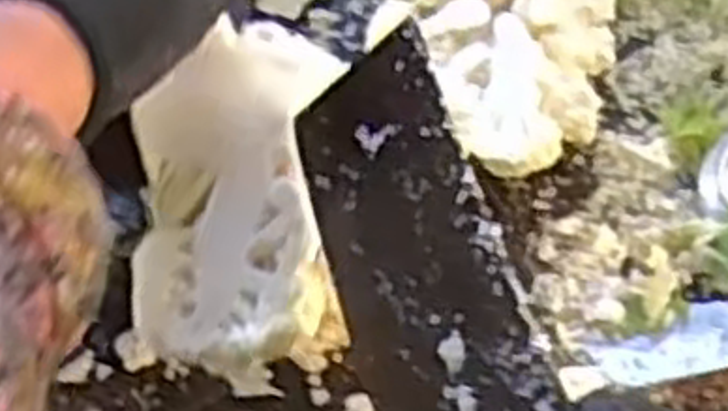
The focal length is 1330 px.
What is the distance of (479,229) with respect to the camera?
0.40 metres

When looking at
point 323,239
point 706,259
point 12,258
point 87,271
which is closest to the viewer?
point 12,258

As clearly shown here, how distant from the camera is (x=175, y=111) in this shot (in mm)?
466

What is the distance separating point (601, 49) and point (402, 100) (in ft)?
0.53

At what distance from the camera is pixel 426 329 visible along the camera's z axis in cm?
41.4

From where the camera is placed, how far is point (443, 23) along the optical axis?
21.21 inches

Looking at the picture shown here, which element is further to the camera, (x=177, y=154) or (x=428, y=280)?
(x=177, y=154)

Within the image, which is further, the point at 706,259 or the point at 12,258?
the point at 706,259

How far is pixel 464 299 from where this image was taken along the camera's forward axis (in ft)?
1.32

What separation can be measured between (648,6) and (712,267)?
0.13 metres

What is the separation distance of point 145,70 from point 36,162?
0.286 feet

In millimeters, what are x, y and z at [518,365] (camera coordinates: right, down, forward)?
(45, 46, 383)

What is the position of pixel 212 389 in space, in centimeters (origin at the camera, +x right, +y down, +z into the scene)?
(-5.6, 6.9, 51.3)

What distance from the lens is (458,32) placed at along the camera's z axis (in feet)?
1.76

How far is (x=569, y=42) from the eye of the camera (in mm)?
533

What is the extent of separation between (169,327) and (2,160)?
0.13m

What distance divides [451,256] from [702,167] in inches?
6.61

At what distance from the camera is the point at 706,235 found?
1.682 ft

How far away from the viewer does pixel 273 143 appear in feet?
1.53

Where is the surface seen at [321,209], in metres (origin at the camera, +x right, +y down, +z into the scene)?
(-0.014, 0.001, 0.454)

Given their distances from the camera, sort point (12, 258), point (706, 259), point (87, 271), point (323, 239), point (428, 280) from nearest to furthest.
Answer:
point (12, 258) → point (87, 271) → point (428, 280) → point (323, 239) → point (706, 259)

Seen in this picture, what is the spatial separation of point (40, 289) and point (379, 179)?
12.3 centimetres

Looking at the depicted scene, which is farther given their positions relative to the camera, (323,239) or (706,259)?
(706,259)
